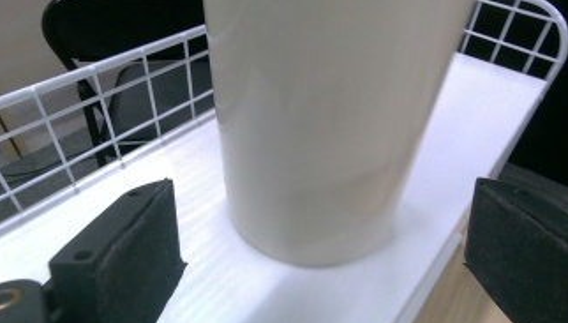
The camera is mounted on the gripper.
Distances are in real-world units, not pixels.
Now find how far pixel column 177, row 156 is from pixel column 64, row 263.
148 millimeters.
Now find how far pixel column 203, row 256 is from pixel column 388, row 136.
89 millimeters.
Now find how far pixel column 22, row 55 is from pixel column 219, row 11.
1513 millimeters.
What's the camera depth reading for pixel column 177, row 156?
206 millimeters.
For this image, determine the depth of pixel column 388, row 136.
123 millimeters.
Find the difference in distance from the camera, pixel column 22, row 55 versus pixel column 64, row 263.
1243 millimeters.
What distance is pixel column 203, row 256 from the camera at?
157 millimeters.
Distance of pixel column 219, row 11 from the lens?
110 millimeters.
